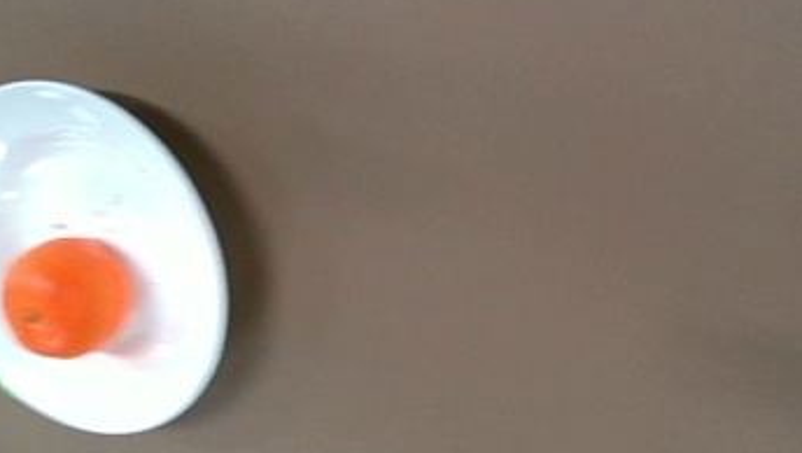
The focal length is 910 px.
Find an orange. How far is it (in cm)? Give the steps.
Pixel: (71, 290)
Endpoints: (50, 241), (87, 352)
Size in pixels = √((87 - 50)² + (352 - 241)²) = 117 px
True size ≈ 6.9 cm
Depth = focal length · true size / size in pixels = 910 · 6.9 / 117 = 53.7 cm
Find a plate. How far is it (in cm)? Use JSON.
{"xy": [38, 159], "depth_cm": 55.6}
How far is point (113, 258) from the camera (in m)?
0.55
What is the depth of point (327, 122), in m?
0.49
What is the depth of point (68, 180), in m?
0.56
